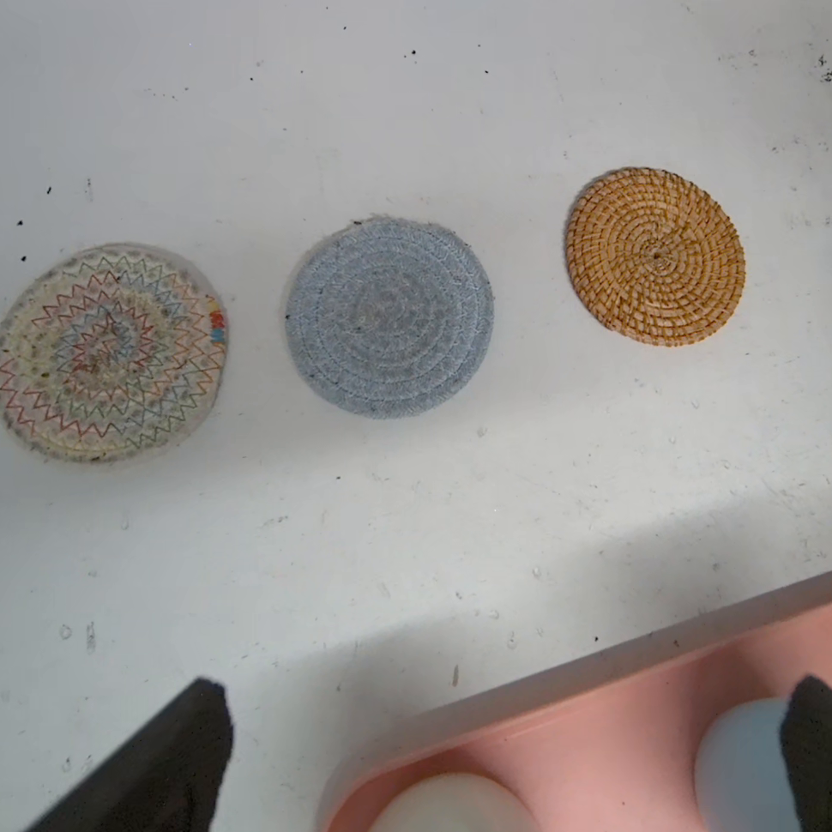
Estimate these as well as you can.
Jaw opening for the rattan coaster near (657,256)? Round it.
4 inches
